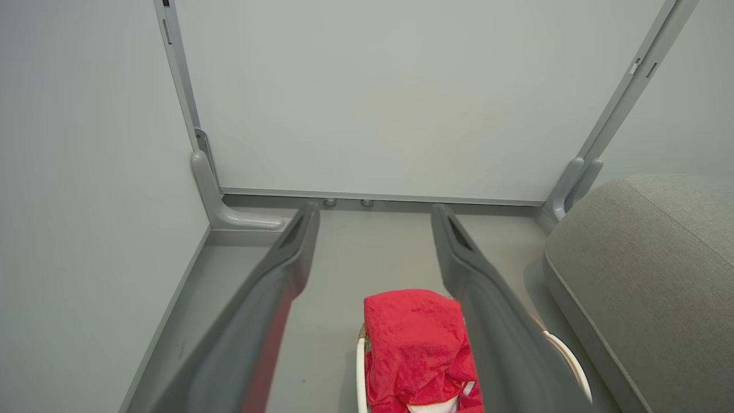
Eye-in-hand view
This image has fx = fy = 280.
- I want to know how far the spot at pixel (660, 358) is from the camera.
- That's 370 mm.
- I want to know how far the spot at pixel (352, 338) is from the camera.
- That's 534 mm.
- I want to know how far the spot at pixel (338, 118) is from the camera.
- That's 628 mm.
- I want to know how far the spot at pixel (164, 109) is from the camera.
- That's 413 mm.
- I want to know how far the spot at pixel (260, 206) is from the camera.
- That's 784 mm.
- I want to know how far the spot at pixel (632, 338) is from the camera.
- That's 411 mm.
